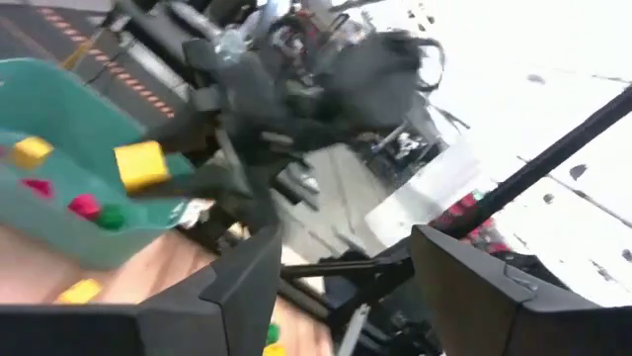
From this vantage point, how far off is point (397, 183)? 467.6 centimetres.
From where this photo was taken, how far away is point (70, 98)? 47.2 centimetres.
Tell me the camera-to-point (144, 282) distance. 46.6 centimetres.
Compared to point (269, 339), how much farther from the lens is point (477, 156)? 384.6 centimetres.
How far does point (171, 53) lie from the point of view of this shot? 83.1 centimetres.
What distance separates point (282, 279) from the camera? 71.0 centimetres.
